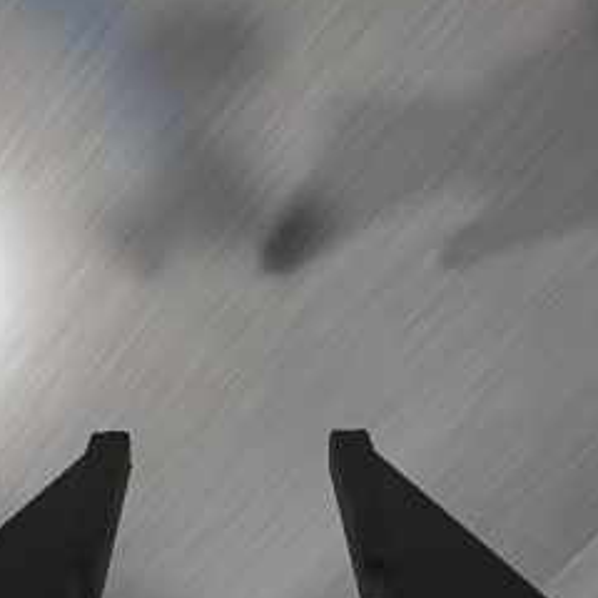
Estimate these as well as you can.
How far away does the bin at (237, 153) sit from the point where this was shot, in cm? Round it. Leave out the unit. 16
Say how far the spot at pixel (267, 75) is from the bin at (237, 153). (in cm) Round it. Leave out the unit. 2
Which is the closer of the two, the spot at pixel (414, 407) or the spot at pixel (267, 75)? spot at pixel (267, 75)
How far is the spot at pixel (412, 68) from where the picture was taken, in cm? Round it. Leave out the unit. 16
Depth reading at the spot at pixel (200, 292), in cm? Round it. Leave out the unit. 17
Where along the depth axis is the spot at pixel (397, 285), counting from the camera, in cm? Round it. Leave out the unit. 18
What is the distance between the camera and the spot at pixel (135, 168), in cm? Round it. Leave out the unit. 16
